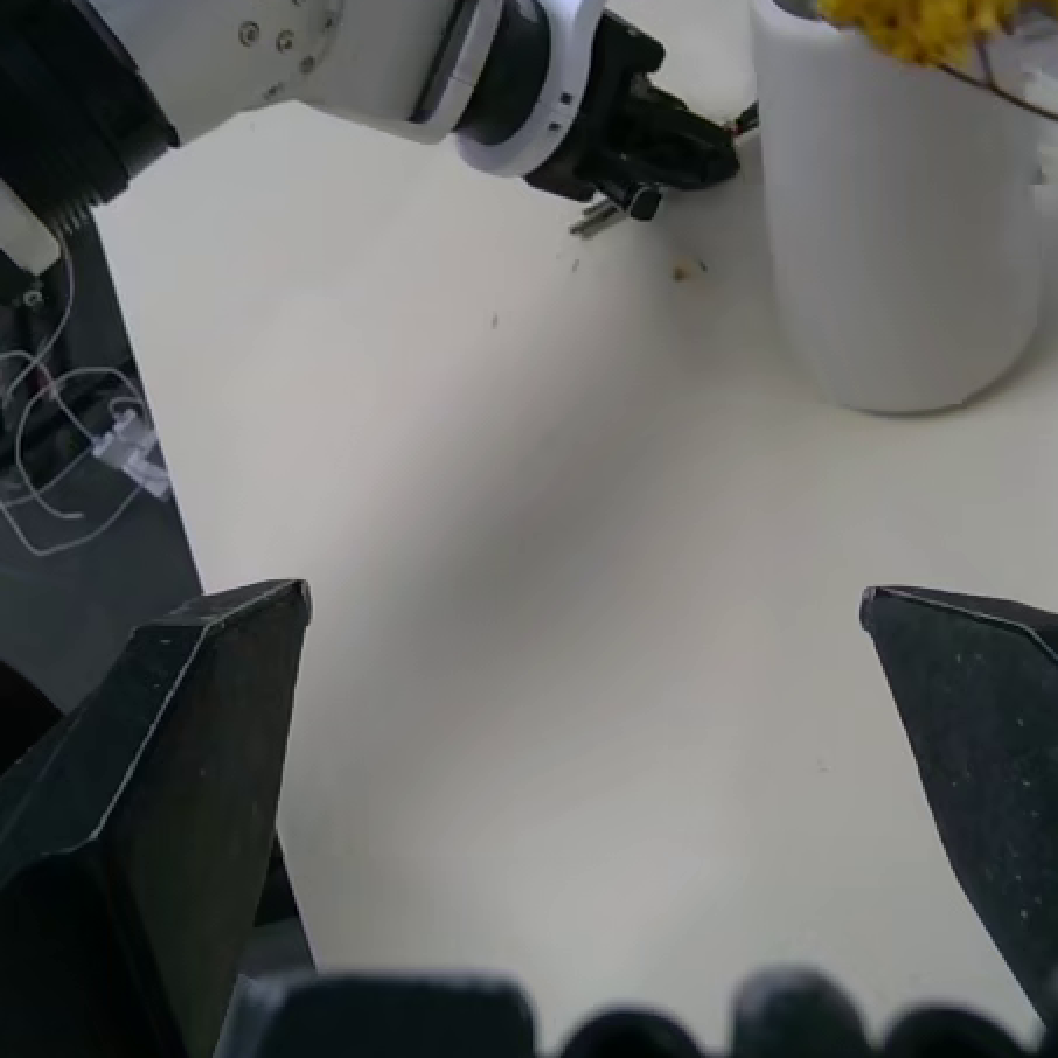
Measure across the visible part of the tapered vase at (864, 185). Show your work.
Real size: about 7.5 cm
Edges: (765, 192), (1040, 173)
Apparent size = sqrt((1040 - 765)^2 + (192 - 173)^2) = 276 px
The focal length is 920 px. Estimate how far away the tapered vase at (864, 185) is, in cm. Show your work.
Depth = focal length * real size / apparent size = 920 * 7.5 / 276 = 25.0 cm
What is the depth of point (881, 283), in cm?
27.0
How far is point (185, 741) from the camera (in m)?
0.068
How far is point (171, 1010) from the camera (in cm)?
6.4
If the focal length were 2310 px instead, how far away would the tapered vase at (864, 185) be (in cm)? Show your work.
Depth = focal length * real size / apparent size = 2310 * 7.5 / 276 = 62.8 cm
